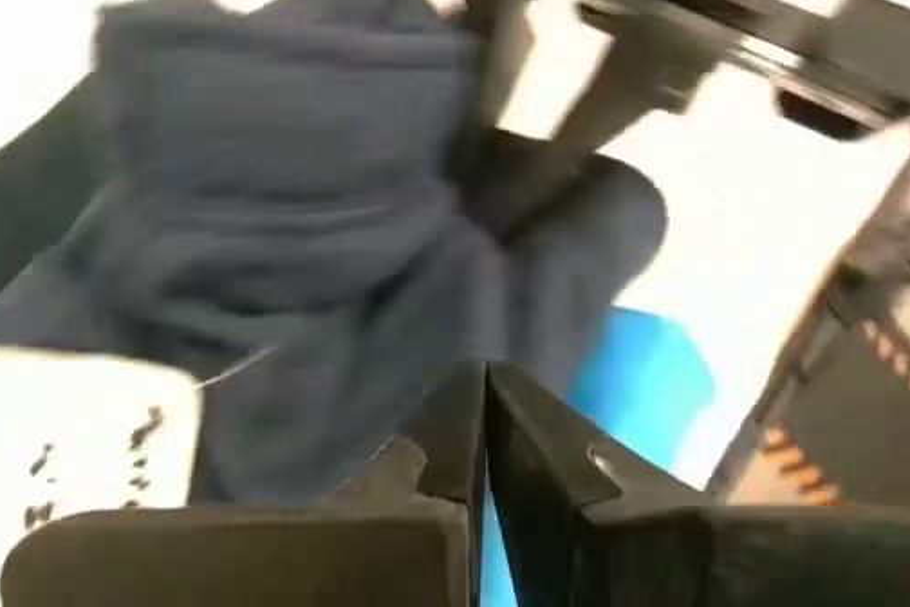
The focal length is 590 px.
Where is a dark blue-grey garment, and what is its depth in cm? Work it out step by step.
Position in the image: (271, 237)
Opposite edges: (204, 463), (438, 19)
Size in pixels = sqrt((438 - 204)^2 + (463 - 19)^2) = 502 px
Physical size ≈ 15.7 cm
Depth = focal length * physical size / size in pixels = 590 * 15.7 / 502 = 18.5 cm
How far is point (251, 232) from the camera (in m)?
0.18
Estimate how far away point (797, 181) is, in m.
0.38
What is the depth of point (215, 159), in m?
0.18
